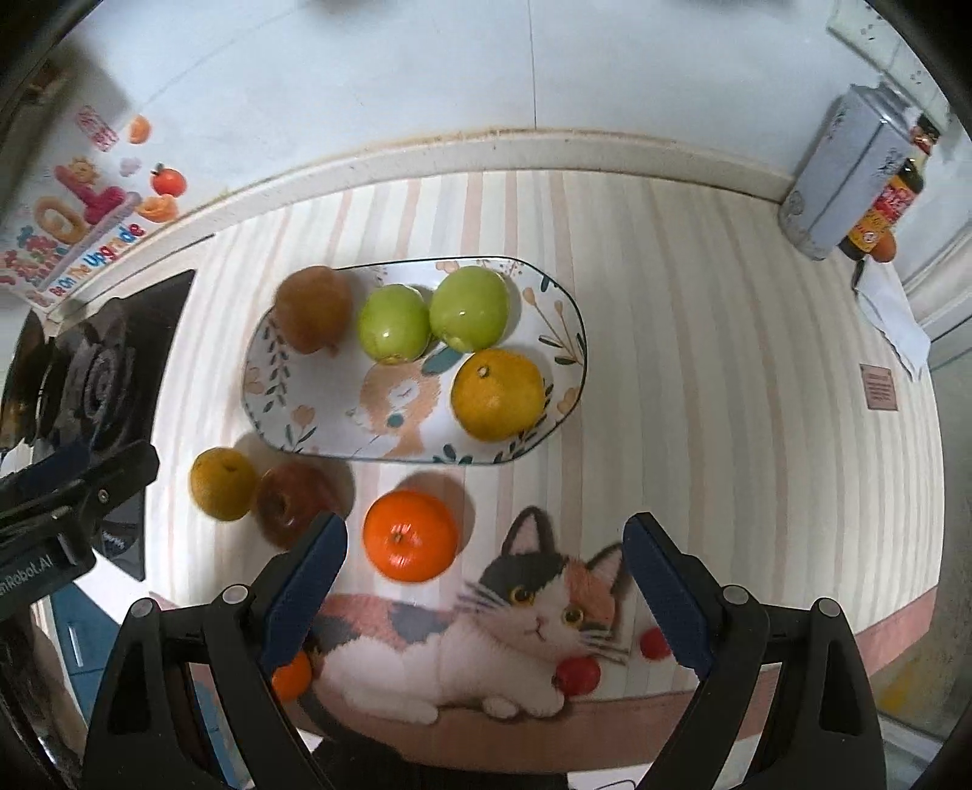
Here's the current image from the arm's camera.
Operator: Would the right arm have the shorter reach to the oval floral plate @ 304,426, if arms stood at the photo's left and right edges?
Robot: no
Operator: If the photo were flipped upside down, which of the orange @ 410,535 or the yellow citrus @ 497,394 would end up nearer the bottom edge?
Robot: the yellow citrus
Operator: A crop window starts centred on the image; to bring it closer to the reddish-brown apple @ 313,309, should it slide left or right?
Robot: left
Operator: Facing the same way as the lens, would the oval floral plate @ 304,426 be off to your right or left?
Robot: left
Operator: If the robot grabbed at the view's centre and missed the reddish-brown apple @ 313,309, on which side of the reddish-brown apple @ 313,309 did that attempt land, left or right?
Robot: right
